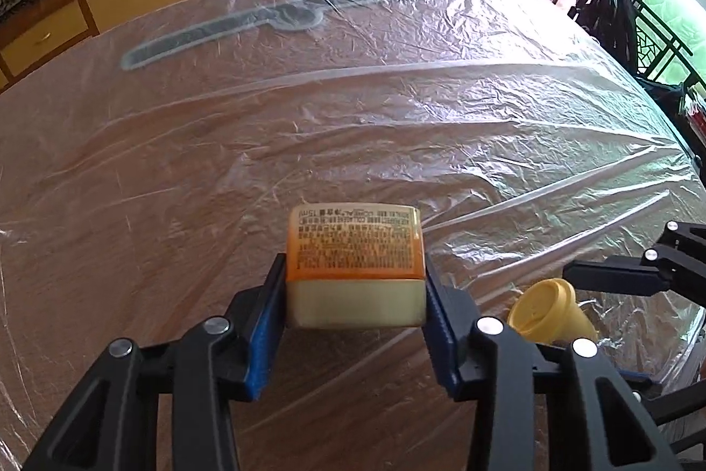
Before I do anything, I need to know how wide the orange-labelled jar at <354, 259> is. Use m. 0.039 metres or so.
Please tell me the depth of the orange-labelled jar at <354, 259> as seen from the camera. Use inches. Around 3.5 inches.
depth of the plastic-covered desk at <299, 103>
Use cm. Somewhere near 18.0 centimetres.
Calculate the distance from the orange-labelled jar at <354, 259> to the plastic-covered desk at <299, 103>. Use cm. Looks like 11.7 centimetres.
